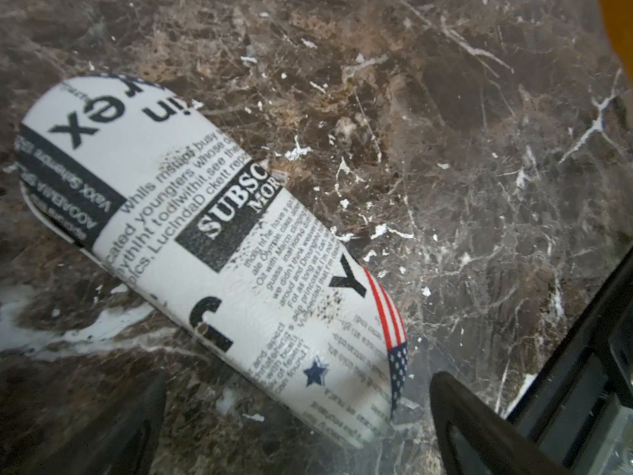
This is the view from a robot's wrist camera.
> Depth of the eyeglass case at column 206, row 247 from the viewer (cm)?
7.8 cm
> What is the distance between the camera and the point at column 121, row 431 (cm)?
6.9 cm
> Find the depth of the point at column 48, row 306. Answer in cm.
8.7 cm
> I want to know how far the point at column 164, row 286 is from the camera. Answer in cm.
7.3 cm
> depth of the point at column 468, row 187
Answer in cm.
19.4 cm
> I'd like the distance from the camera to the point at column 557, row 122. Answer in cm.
26.4 cm
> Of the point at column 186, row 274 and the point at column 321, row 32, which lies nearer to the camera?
the point at column 186, row 274
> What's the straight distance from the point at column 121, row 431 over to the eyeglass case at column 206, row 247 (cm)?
5.2 cm
